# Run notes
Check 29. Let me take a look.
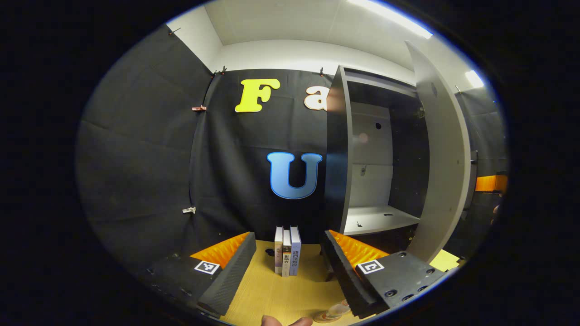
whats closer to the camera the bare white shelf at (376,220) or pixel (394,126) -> the bare white shelf at (376,220)
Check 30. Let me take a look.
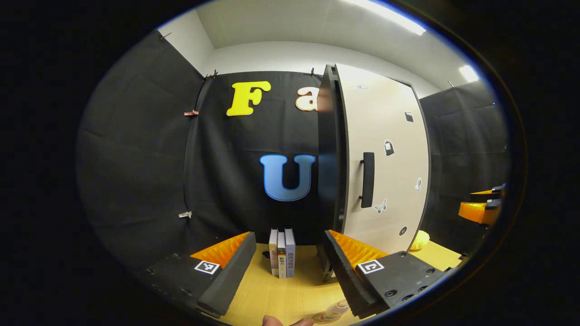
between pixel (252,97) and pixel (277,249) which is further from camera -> pixel (252,97)
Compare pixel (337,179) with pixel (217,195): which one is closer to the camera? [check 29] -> pixel (337,179)
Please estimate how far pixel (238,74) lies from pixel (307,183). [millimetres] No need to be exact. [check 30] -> roughly 1059 millimetres
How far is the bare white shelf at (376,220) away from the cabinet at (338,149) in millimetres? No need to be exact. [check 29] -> roughly 345 millimetres
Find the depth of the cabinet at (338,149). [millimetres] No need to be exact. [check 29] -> roughly 473 millimetres
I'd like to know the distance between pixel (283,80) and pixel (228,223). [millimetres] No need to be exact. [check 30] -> roughly 1195 millimetres
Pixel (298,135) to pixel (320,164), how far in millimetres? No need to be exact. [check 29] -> roughly 233 millimetres
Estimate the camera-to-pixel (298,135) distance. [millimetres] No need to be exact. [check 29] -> roughly 838 millimetres
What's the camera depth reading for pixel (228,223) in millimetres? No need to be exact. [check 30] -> roughly 791 millimetres
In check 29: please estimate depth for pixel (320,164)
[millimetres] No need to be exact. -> roughly 822 millimetres
